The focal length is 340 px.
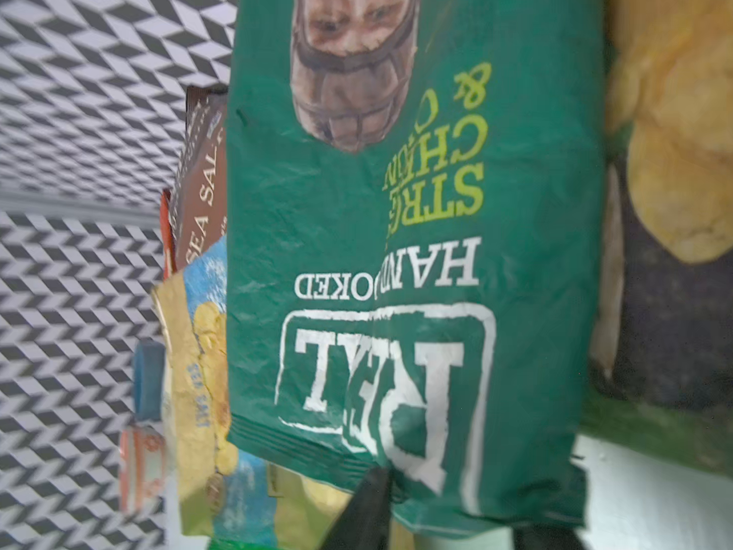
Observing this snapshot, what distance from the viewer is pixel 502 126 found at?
0.08 m

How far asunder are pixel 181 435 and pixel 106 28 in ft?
1.08

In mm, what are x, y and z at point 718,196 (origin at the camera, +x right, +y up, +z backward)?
(70, 15, -56)

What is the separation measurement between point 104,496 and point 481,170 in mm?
828

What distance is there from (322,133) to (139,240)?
0.73 metres

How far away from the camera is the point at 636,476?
81 mm

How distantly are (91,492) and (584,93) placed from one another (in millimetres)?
849

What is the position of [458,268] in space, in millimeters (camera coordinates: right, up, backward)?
(23, 1, -80)

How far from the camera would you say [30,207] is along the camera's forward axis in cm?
66.0

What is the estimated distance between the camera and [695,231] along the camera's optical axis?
5.9 centimetres

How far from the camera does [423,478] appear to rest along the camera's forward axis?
3.11 inches

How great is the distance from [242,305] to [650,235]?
0.16 m

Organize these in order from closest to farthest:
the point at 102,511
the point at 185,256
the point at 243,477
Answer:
the point at 243,477
the point at 185,256
the point at 102,511

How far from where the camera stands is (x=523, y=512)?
0.06 meters

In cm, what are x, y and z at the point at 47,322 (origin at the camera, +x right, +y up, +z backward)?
(-51.3, -7.3, -65.9)

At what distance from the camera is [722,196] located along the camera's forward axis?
0.06 m

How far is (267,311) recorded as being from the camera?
161mm

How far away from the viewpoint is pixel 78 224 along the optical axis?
0.70 m

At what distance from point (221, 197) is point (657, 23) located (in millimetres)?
290

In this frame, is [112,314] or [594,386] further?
[112,314]

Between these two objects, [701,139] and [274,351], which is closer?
[701,139]

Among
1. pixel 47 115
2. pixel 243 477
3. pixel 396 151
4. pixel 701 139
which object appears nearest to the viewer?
pixel 701 139

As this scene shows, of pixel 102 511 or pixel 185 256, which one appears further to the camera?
pixel 102 511
